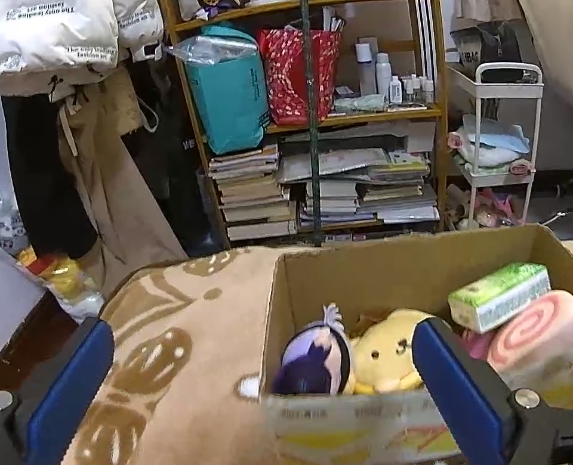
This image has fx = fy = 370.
Of the spot at (407, 233) and the spot at (533, 17), the one farther from the camera is the spot at (407, 233).
Measured point to point, the spot at (447, 396) and the spot at (57, 236) are 98.3 centimetres apart.
The spot at (65, 247) lies at a distance from the spot at (308, 412) of about 90.6 centimetres.
The camera is separated from the spot at (65, 247) by 85.8 centimetres.
The Euclidean distance from the spot at (301, 11) to the spot at (533, 17) measures 67.1 centimetres.
